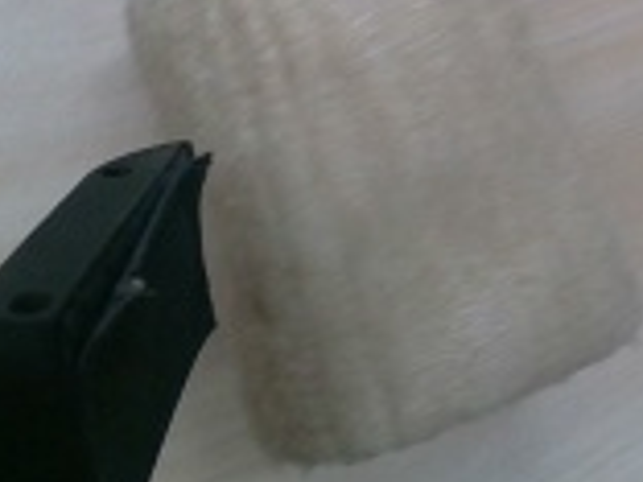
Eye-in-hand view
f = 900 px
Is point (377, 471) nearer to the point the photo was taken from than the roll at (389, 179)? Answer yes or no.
No
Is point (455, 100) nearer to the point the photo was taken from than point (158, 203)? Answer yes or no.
No
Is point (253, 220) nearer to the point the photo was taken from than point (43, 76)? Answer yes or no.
Yes
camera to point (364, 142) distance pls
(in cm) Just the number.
12.4
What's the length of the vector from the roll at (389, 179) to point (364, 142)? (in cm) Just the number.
0.6
